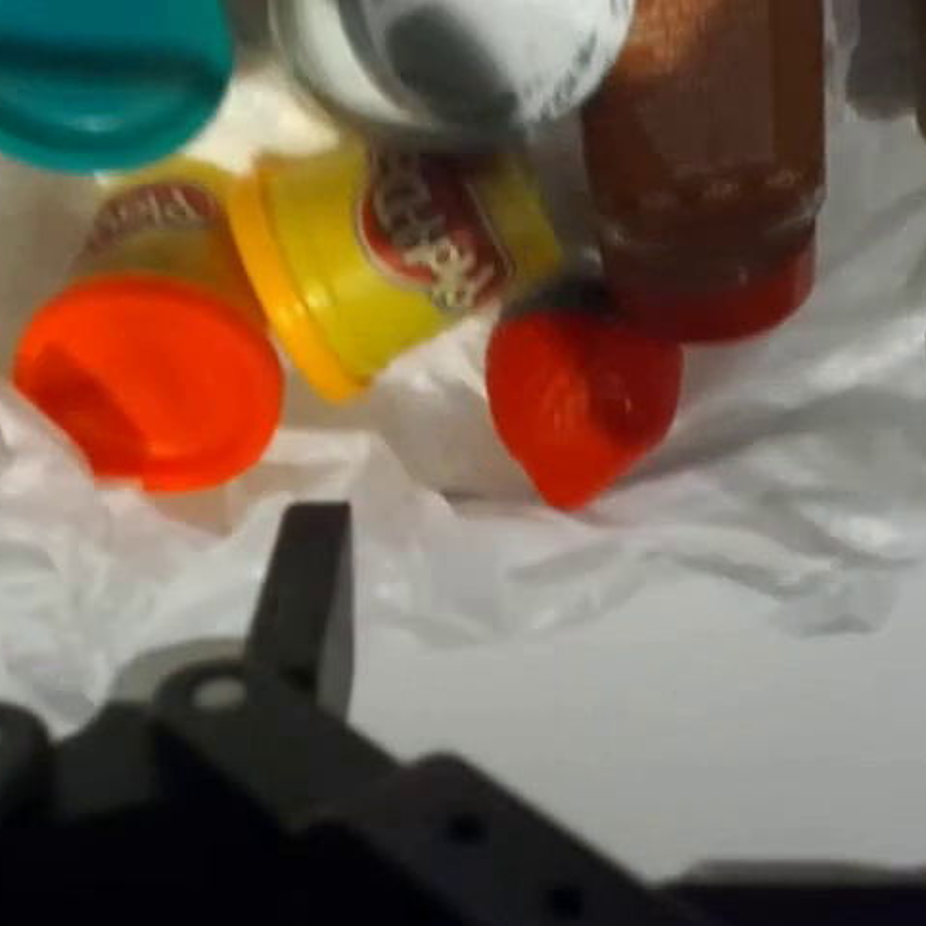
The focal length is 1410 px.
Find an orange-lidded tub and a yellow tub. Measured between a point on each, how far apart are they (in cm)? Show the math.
Orange-lidded tub: at (154, 380), depth ≈ 27.0 cm
Yellow tub: at (397, 257), depth ≈ 26.7 cm
Difference across the image ≈ 5.2 cm
Depth difference = 27.0 - 26.7 = 0.3 cm
Total distance = sqrt(difference across the image^2 + depth difference^2) = sqrt(5.2^2 + 0.3^2) = 5.2 cm
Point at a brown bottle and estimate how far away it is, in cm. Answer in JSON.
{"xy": [708, 68], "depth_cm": 23.2}
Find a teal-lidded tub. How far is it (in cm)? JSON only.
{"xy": [68, 25], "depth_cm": 22.2}
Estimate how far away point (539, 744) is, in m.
0.46
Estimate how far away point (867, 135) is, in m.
0.30
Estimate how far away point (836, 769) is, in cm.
47.3
